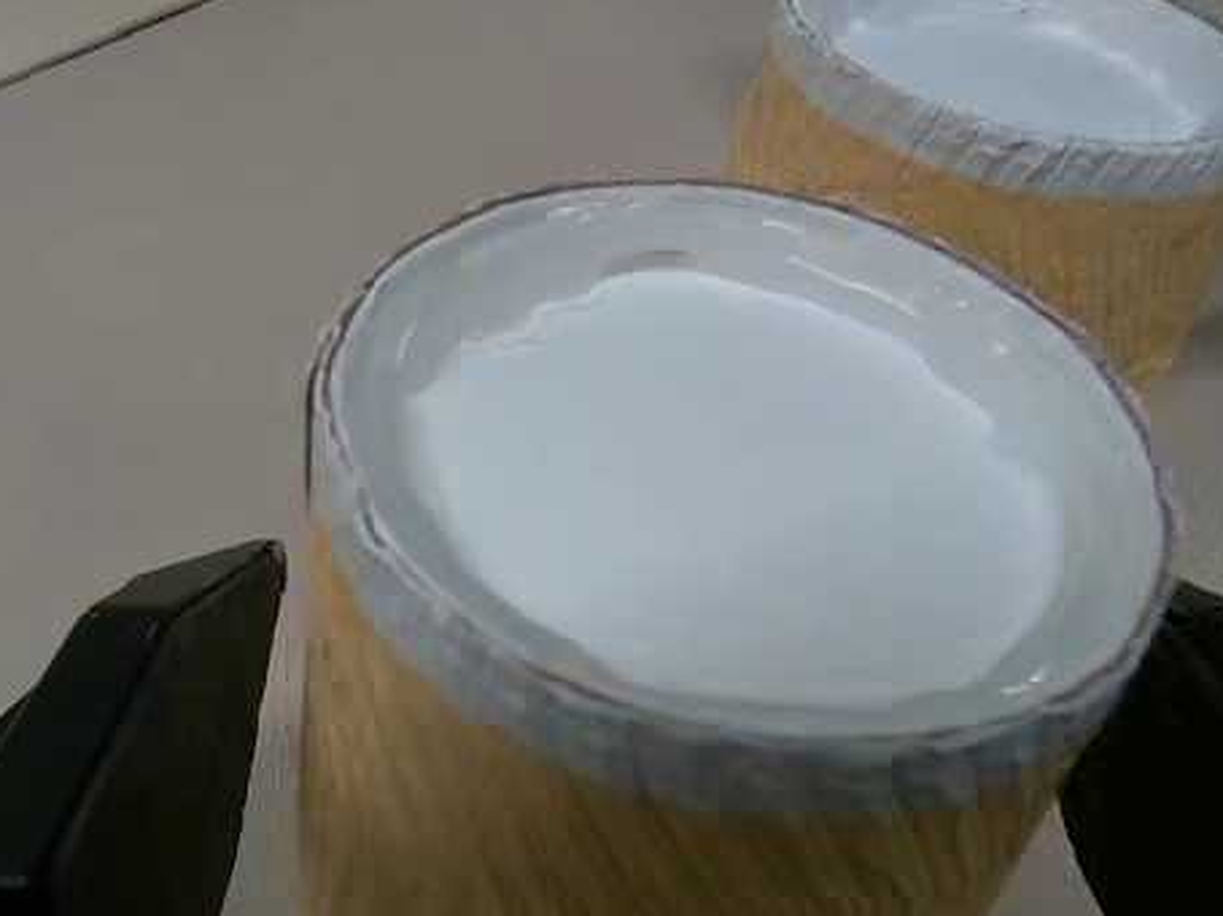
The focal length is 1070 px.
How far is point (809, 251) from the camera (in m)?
0.083
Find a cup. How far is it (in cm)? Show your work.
Location: (742, 534)
Edges: (309, 653), (1121, 684)
Apparent span = √((1121 − 309)² + (684 − 653)²) = 813 px
Real span ≈ 4.9 cm
Distance from the camera = focal length × real span / apparent span = 1070 × 4.9 / 813 = 6.4 cm
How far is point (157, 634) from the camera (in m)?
0.072
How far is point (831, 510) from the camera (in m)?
0.068
